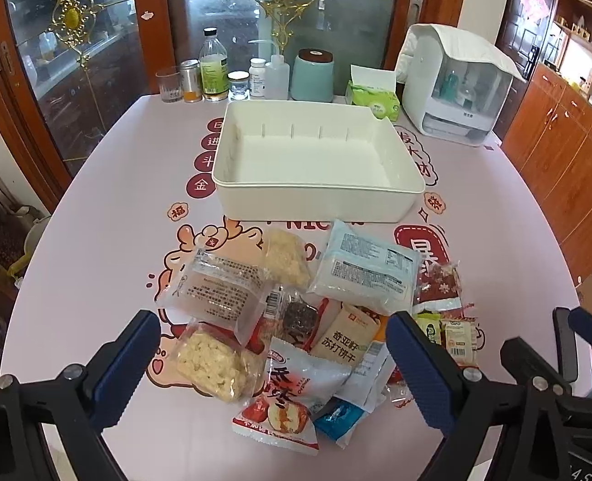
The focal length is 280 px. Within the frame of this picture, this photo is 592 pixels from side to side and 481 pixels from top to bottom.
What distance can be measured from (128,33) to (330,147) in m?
0.699

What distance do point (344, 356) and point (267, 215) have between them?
0.228m

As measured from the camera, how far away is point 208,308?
30.0cm

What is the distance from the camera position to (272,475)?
0.229m

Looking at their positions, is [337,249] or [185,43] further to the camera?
[185,43]

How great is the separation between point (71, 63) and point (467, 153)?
1.254 meters

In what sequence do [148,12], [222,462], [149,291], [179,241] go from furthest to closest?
1. [148,12]
2. [179,241]
3. [149,291]
4. [222,462]

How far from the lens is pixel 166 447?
23.0 cm

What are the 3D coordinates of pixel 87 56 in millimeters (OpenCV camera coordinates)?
(-645, -590, 555)

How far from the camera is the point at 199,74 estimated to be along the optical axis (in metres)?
0.591

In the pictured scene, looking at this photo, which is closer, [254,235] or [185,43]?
[254,235]

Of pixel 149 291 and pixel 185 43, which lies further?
pixel 185 43

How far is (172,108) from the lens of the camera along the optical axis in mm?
625

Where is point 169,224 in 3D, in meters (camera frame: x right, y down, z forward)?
(-0.199, -0.024, 0.409)

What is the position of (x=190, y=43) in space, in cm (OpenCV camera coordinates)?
(-27.7, -54.1, 59.0)

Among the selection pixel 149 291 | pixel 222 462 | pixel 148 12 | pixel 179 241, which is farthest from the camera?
pixel 148 12

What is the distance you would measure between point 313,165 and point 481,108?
49.8 cm

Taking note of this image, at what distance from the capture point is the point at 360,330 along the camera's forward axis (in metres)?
0.329

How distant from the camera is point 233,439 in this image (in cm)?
25.0

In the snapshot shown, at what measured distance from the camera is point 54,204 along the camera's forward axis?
0.991 m

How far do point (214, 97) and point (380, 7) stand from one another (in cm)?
52.1

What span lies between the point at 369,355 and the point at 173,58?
0.818 metres

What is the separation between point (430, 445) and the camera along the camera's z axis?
0.254 metres
